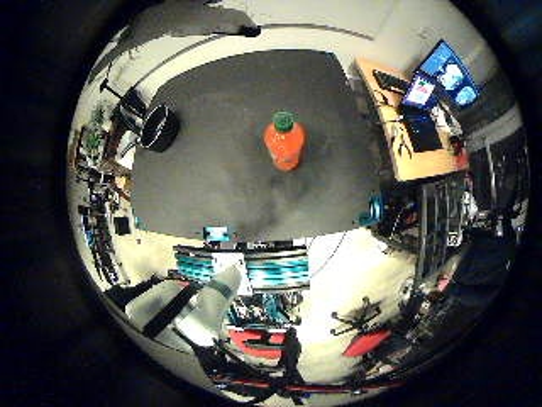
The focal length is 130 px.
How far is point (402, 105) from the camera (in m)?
0.464
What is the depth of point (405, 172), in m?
0.447
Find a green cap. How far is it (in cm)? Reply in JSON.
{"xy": [283, 119], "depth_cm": 17.7}
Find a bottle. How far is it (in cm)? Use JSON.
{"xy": [285, 136], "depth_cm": 20.1}
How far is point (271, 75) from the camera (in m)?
0.464
